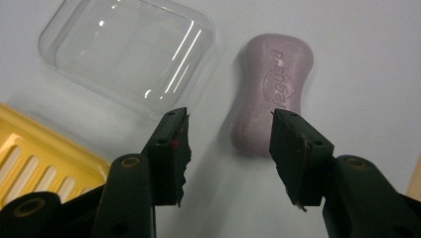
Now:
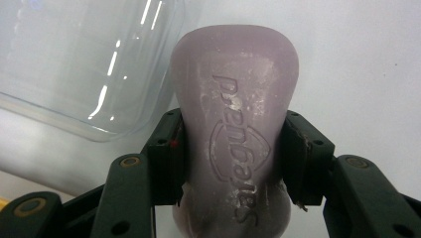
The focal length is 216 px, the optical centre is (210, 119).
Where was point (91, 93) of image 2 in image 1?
[150, 82]
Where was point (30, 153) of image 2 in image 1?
[94, 119]
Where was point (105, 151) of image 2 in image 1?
[149, 123]
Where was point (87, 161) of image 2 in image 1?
[134, 129]
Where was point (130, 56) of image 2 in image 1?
[182, 61]
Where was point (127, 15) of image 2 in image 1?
[185, 38]
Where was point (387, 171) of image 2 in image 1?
hidden
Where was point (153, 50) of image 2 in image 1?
[197, 58]
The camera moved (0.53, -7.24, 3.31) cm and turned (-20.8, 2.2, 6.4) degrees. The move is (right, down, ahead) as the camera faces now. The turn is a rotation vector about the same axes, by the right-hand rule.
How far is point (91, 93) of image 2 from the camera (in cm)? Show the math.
In image 1: (150, 82)
Lens distortion: small
With the camera's turn undone = (150, 82) rotated by (20.8, -2.2, -6.4) degrees = (123, 0)
Disparity in y = 0 − 93 = -93 px
Pixels from centre = 0 − 119 = -119 px
Depth = (focal length × move down − pixels from centre × move ahead) / disparity = (216 × (-7.24) − (-119) × 3.31) / (-93) = (-1563.84 − (-393.89)) / (-93) = -1169.95 / (-93) = 12.6 cm
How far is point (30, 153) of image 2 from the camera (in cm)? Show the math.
In image 1: (94, 119)
Lens distortion: small
With the camera's turn undone = (94, 119) rotated by (20.8, -2.2, -6.4) degrees = (72, 51)
Disparity in y = 51 − 153 = -102 px
Pixels from centre = 51 − 119 = -68 px
Depth = (focal length × move down − pixels from centre × move ahead) / disparity = (216 × (-7.24) − (-68) × 3.31) / (-102) = (-1563.84 − (-225.08)) / (-102) = -1338.76 / (-102) = 13.1 cm
